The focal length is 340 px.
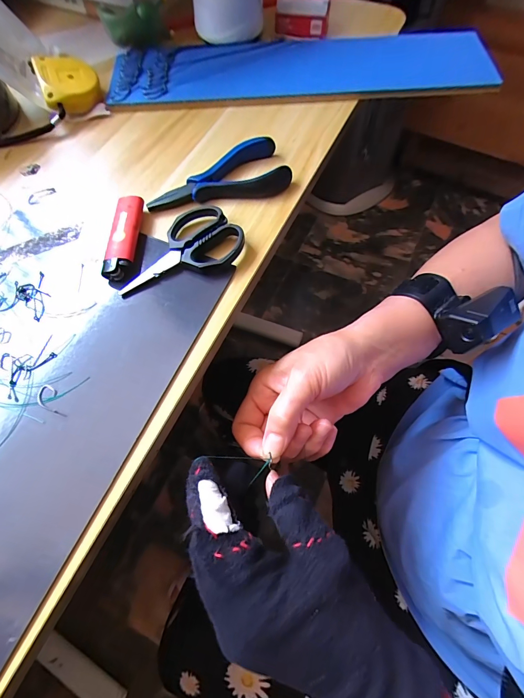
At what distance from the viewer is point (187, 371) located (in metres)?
0.23

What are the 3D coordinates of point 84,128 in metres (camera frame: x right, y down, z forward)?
(-0.178, -0.220, 0.336)

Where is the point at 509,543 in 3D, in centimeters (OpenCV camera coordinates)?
(17.2, 13.6, 23.3)

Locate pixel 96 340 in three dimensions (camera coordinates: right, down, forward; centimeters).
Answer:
(-11.6, -0.6, 23.5)

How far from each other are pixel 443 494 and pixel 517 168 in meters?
1.47

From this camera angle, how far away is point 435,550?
1.012ft

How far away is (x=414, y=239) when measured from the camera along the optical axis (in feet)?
4.43

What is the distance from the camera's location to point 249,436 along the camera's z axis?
0.837 ft

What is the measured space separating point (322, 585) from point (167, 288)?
0.695ft

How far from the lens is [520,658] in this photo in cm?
20.5

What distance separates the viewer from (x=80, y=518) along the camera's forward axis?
0.19m

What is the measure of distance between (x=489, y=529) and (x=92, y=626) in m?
0.96

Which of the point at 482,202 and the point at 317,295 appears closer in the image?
the point at 317,295

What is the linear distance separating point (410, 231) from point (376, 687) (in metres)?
1.46

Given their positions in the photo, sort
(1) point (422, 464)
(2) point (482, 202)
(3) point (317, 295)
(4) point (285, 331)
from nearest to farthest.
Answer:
(1) point (422, 464) < (4) point (285, 331) < (3) point (317, 295) < (2) point (482, 202)

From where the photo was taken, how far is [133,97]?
344 mm

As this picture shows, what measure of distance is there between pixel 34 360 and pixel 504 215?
1.308ft

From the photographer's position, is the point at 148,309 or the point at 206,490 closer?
the point at 206,490

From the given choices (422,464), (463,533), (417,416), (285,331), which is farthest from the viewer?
(285,331)

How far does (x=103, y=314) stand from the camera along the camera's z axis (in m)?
0.24

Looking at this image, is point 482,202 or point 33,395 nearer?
point 33,395

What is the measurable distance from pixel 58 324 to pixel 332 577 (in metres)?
0.24

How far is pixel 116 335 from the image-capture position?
236 millimetres
